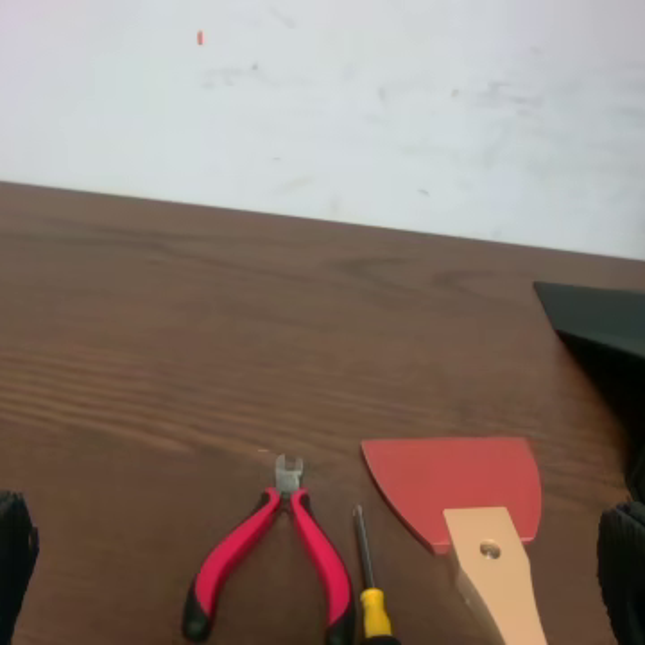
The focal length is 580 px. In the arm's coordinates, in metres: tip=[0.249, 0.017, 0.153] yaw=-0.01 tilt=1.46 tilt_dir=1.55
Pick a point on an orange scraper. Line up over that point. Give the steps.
Orange scraper: at (461, 486)
Going straight down, the gripper lands: below the image
Gap right in the image ~ 0.086 m
Gap up in the image ~ 0.153 m
Image right, in the arm's axes = (cos(yaw), sin(yaw)) = (cos(-0.01), sin(-0.01)) = (1.000, -0.010)
Image up, in the arm's axes = (-sin(yaw), cos(yaw)) = (0.010, 1.000)
Move = gap right * image right + gap up * image up = 0.086 * (1.000, -0.010) + 0.153 * (0.010, 1.000) = (0.088, 0.152) m
New position = tip + move = (0.249, 0.017) + (0.088, 0.152) = (0.337, 0.169) m
Distance to move = sqrt(0.088**2 + 0.152**2) = 0.176 m
Lined up before moving (within 0.02 m)? 0.176 >= 0.02, so no
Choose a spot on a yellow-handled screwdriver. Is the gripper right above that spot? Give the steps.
Yellow-handled screwdriver: at (377, 608)
Going straight down, the gripper lands: below the image
Gap right in the image ~ 0.036 m
Gap up in the image ~ 0.082 m
Image right, in the arm's axes = (cos(yaw), sin(yaw)) = (cos(-0.01), sin(-0.01)) = (1.000, -0.010)
Image up, in the arm's axes = (-sin(yaw), cos(yaw)) = (0.010, 1.000)
Move = gap right * image right + gap up * image up = 0.036 * (1.000, -0.010) + 0.082 * (0.010, 1.000) = (0.037, 0.082) m
New position = tip + move = (0.249, 0.017) + (0.037, 0.082) = (0.286, 0.099) m
Distance to move = sqrt(0.037**2 + 0.082**2) = 0.090 m
Lined up (within 0.02 m)? 0.090 >= 0.02, so no
